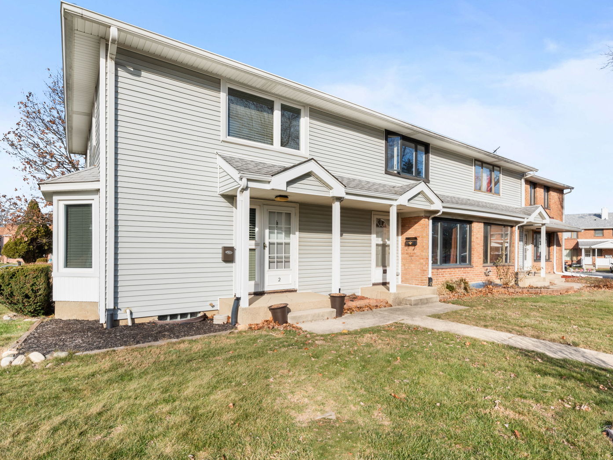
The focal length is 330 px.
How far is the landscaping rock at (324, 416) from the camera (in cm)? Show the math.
Edge pixels: (315, 418), (336, 418)
Actual span ≈ 21.0 cm
Span in pixels = 336 - 315 = 21 px
Distance from the camera = focal length · actual span / span in pixels = 330 · 21.0 / 21 = 330.0 cm
